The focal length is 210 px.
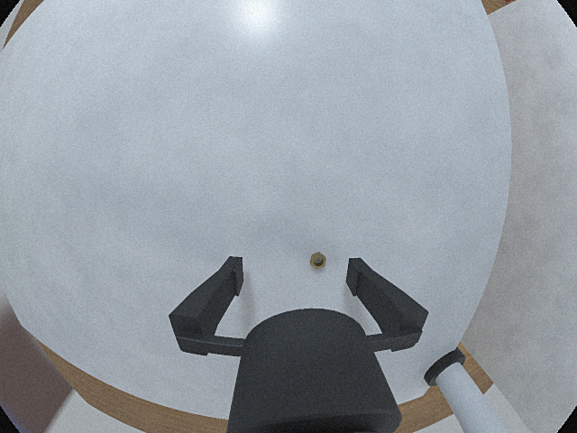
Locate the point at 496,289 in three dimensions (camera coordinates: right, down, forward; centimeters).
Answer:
(53.2, 18.6, 34.2)

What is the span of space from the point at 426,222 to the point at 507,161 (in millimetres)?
173

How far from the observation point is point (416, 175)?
0.580ft

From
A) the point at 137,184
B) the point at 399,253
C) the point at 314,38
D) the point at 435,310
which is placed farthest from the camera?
the point at 435,310

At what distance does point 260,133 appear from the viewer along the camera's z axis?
0.165 meters

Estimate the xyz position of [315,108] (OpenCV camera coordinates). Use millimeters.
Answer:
(23, -89, 161)

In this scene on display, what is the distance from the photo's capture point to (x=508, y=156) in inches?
6.77

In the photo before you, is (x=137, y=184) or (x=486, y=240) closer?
(x=137, y=184)

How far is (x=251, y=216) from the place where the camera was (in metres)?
0.181

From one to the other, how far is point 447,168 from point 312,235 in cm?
15.9

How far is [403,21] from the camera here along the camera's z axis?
0.135 m

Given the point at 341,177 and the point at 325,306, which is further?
the point at 325,306

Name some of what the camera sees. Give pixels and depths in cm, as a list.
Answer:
- nut [321,262]: 19.1 cm

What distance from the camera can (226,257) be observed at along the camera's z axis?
0.623ft

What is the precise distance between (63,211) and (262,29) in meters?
0.319

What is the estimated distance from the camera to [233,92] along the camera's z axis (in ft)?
0.507

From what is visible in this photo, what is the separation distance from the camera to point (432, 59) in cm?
14.6

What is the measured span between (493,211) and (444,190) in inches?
4.32
